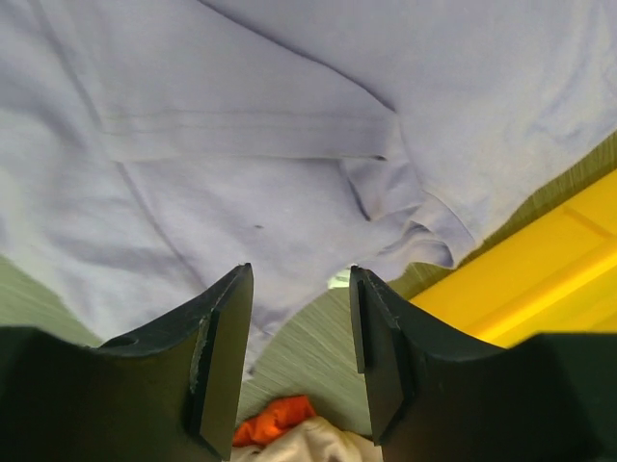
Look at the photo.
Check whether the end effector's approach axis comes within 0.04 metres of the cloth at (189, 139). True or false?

False

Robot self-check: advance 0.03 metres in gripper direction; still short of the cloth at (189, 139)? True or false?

True

